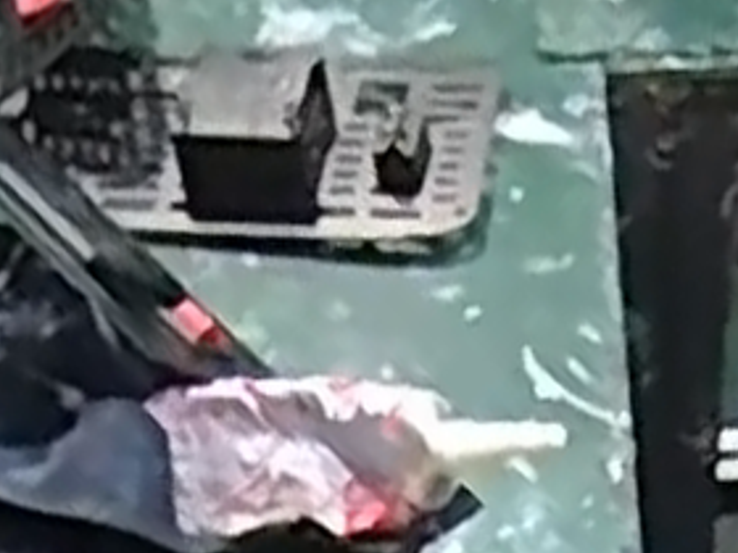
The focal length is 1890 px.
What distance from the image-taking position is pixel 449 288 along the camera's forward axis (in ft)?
1.628

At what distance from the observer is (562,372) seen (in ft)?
1.558

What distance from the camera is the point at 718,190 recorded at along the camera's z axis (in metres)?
0.585

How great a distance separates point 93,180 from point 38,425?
0.114m

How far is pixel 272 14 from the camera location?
1.893ft

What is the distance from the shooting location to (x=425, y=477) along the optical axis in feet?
1.354

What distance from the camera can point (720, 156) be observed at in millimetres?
573

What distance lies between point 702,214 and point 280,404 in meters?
0.208

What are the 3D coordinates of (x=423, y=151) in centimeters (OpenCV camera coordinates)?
(1.5, -3.4, 51.4)

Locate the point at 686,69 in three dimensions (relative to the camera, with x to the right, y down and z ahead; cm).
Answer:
(9.1, -6.0, 54.4)

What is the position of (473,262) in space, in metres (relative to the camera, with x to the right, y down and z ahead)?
(0.028, -0.004, 0.502)

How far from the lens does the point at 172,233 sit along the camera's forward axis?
512 mm

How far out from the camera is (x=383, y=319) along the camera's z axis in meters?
0.492

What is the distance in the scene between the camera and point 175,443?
428 millimetres
